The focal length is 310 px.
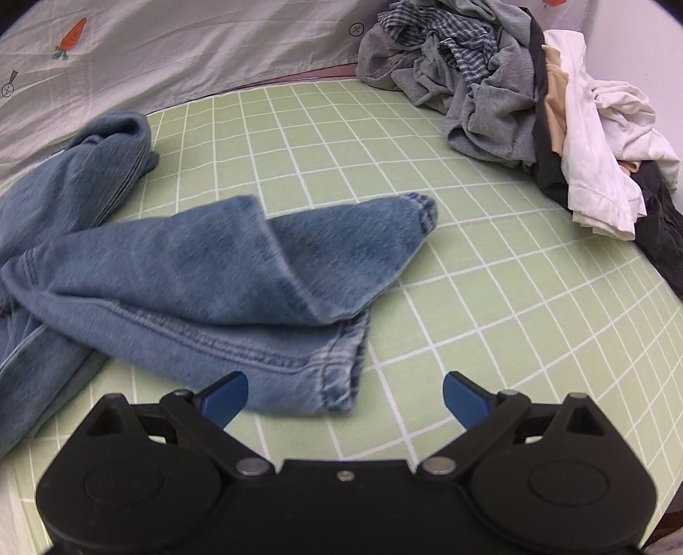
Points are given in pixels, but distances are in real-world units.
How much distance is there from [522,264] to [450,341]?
0.336 feet

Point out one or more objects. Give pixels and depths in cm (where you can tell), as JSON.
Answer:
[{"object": "sheet", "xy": [171, 51], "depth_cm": 28.2}, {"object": "mat", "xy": [491, 278], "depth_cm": 21.5}, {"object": "jeans", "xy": [205, 273]}]

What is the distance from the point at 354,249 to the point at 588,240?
10.16 inches

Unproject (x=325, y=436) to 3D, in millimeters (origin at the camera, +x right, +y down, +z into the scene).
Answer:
(-11, 76, 151)

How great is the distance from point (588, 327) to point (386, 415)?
184 millimetres

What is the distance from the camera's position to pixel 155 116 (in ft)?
1.032

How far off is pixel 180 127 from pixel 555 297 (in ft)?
1.373

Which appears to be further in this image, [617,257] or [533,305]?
[617,257]

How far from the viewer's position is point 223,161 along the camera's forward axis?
261 mm

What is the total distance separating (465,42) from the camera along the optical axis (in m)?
0.259

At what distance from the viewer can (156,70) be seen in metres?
0.291

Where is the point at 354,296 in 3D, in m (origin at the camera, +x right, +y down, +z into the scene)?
(0.004, 0.004, 0.183)

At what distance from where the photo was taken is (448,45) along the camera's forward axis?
260 mm

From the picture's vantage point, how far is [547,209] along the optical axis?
0.884ft

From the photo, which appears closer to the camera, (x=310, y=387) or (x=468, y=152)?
(x=310, y=387)

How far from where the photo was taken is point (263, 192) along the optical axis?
0.791 feet

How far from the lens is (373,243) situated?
19.2 cm

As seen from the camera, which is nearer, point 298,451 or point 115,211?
point 298,451
